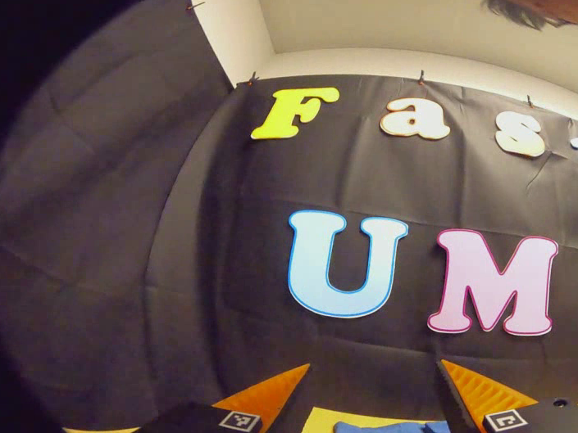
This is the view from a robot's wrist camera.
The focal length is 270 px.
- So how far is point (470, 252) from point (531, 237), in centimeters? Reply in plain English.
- The distance separating point (470, 252) and point (531, 237) is roughly 19.0 centimeters.
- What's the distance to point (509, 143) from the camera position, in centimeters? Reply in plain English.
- Point (509, 143) is at a depth of 57.3 centimeters.
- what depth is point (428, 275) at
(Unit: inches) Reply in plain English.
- Seen from the camera, point (428, 275) lies at a depth of 21.1 inches.
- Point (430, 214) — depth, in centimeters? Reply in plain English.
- From the viewpoint of this photo, point (430, 214) is 58.5 centimeters away.
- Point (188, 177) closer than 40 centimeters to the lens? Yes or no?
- no
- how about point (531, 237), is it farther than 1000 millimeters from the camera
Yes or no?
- no
